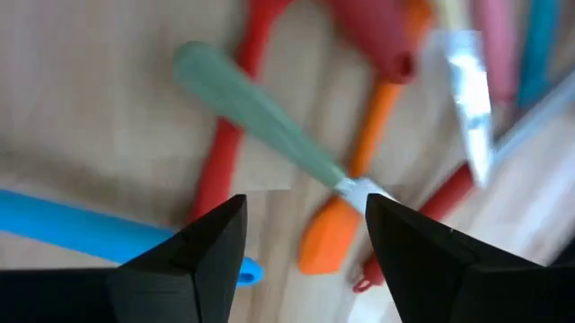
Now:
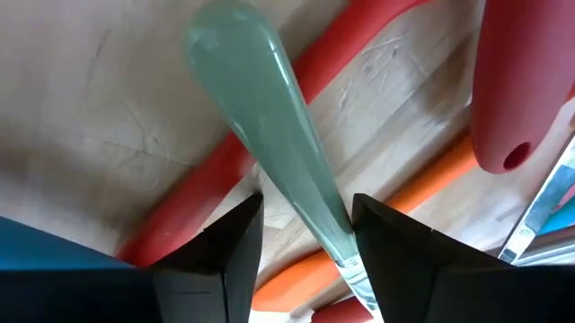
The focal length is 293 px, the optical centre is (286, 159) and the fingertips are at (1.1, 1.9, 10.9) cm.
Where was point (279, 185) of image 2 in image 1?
[276, 147]
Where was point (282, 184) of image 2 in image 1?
[278, 146]
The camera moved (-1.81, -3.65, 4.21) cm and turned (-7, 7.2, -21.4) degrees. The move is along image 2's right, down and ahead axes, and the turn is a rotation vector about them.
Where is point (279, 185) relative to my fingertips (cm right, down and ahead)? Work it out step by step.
Same point in image 1: (276, 147)
Lens distortion: small
Without the rotation = (276, 147) rotated by (7, -7.2, 21.4) degrees = (251, 101)
Shift in y = 101 - 185 = -84 px
Pixels from centre = 101 - 159 = -58 px
Depth = (focal length * move down - pixels from centre * move ahead) / shift = (293 * (-3.65) - (-58) * 4.21) / (-84) = (-1069.45 - (-244.18)) / (-84) = -825.27 / (-84) = 9.8 cm
Right of the camera = (x - centre x) * depth / focal length = (279 - 286) * 9.8 / 293 = -0.2 cm
Down from the camera = (y - centre y) * depth / focal length = (185 - 159) * 9.8 / 293 = 0.9 cm
From the fingertips = (right, down, depth) - fingertips = (-0.2, 0.9, 9.8) - (1.1, 1.9, 10.9) = (-1.3, -1.0, -1.1) cm
Between the fingers? maybe
